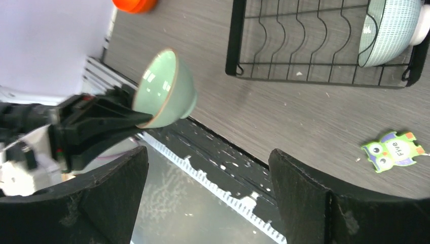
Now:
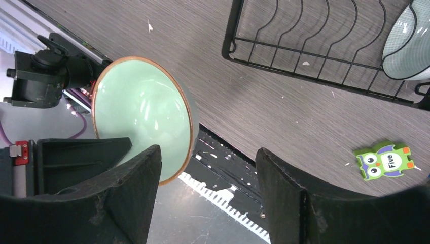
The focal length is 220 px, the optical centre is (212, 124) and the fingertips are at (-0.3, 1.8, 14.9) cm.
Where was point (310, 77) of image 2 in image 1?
[300, 80]
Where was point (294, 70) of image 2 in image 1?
[286, 78]
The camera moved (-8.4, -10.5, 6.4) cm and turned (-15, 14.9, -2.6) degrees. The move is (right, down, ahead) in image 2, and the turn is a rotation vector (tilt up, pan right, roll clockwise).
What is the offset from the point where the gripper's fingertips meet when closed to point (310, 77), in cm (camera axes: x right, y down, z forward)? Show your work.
Same point in image 1: (300, 80)
Lens distortion: small
Without the rotation = (300, 80) rotated by (15, -14.9, 2.6) degrees = (246, 24)
Parallax in x = 246 − 310 = -64 px
Pixels from centre = 246 − 212 = 34 px
Depth = (focal length × move right − pixels from centre × move ahead) ÷ parallax = (220 × (-8.4) − 34 × 6.4) ÷ (-64) = (-1848 − 217.6) ÷ (-64) = -2065.6 ÷ (-64) = 32.3 cm
Right of the camera = (x − centre x) × depth ÷ focal length = (310 − 212) × 32.3 ÷ 220 = 14.4 cm
Down from the camera = (y − centre y) × depth ÷ focal length = (77 − 124) × 32.3 ÷ 220 = -6.9 cm
Offset = (right, down, depth) − fingertips = (14.4, -6.9, 32.3) − (-0.3, 1.8, 14.9) = (14.7, -8.7, 17.4) cm
Would closing now pinch that exact spot? no
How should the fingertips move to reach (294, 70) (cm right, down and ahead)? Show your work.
Same point in image 1: (286, 78)
Lens distortion: small
Without the rotation = (286, 78) rotated by (15, -14.9, 2.6) degrees = (233, 19)
Parallax in x = 233 − 294 = -61 px
Pixels from centre = 233 − 212 = 21 px
Depth = (focal length × move right − pixels from centre × move ahead) ÷ parallax = (220 × (-8.4) − 21 × 6.4) ÷ (-61) = (-1848 − 134.4) ÷ (-61) = -1982.4 ÷ (-61) = 32.5 cm
Right of the camera = (x − centre x) × depth ÷ focal length = (294 − 212) × 32.5 ÷ 220 = 12.1 cm
Down from the camera = (y − centre y) × depth ÷ focal length = (70 − 124) × 32.5 ÷ 220 = -8.0 cm
Offset = (right, down, depth) − fingertips = (12.1, -8.0, 32.5) − (-0.3, 1.8, 14.9) = (12.4, -9.8, 17.6) cm
Would closing now pinch that exact spot? no
